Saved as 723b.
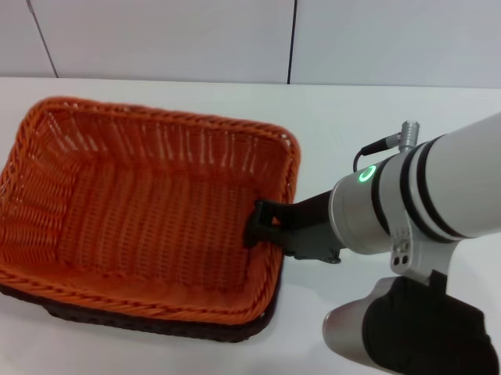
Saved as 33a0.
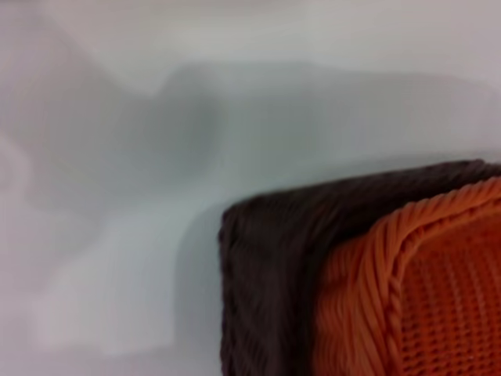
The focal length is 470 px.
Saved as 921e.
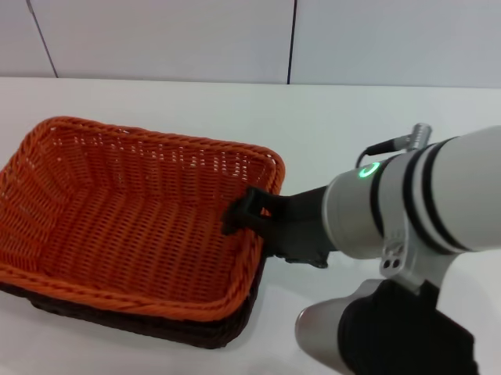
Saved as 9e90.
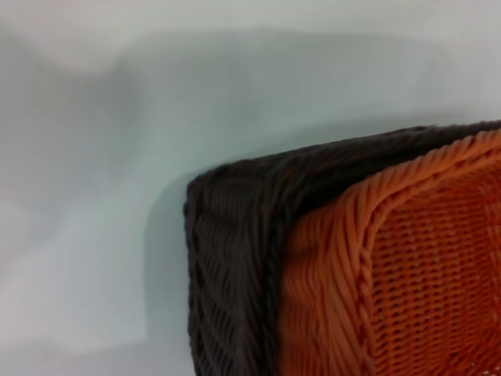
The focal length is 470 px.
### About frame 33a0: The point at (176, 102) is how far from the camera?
0.244 meters.

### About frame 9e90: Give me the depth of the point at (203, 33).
0.253 meters.

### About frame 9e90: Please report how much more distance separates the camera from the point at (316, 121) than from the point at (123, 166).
0.072 meters.

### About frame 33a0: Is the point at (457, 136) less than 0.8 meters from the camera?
Yep.

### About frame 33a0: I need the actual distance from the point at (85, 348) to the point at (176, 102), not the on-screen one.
0.136 meters.

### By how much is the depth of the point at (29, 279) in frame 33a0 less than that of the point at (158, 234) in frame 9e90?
0.043 meters.

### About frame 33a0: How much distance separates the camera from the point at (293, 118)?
0.284 meters.

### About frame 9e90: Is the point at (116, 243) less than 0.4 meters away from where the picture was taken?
Yep.

